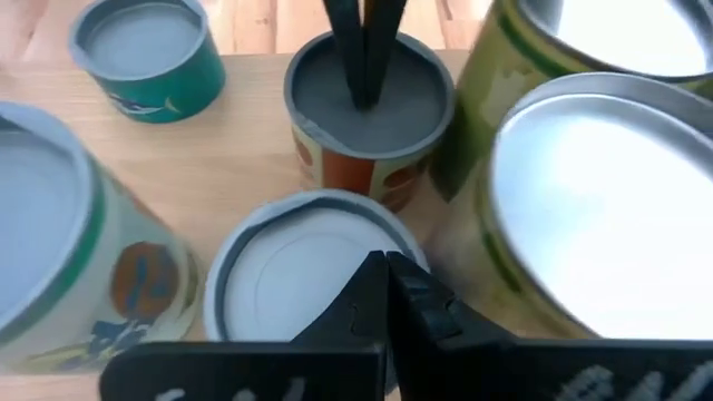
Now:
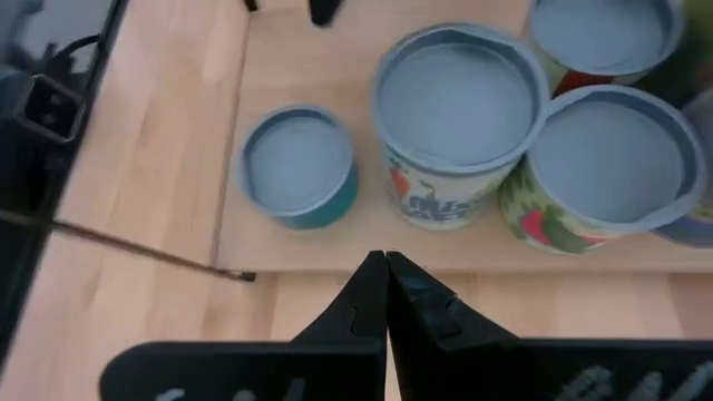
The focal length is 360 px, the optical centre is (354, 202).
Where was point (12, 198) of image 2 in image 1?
out of view
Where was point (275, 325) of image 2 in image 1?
out of view
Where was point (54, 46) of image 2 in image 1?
out of view
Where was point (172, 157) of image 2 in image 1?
out of view
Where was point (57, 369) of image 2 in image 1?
out of view
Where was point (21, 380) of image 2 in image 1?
out of view
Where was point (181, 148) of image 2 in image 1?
out of view
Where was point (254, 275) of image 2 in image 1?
out of view
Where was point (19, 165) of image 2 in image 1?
out of view
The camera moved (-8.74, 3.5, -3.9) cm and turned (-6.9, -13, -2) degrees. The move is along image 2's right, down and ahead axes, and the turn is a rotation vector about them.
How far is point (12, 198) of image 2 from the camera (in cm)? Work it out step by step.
Same point in image 1: out of view, so can't triangulate
Estimated depth ≈ 29.1 cm
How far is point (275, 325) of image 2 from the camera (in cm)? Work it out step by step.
Same point in image 1: out of view, so can't triangulate
Estimated depth ≈ 23.8 cm
